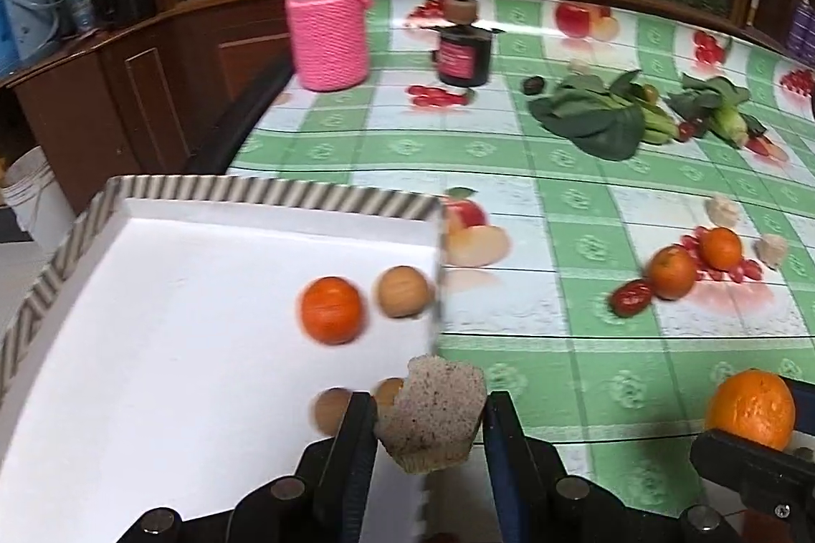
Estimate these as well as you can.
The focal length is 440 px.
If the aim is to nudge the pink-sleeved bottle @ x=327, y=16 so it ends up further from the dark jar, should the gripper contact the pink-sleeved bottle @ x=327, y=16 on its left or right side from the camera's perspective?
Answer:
right
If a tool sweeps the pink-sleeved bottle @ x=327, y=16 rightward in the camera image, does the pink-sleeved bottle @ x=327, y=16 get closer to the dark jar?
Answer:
yes
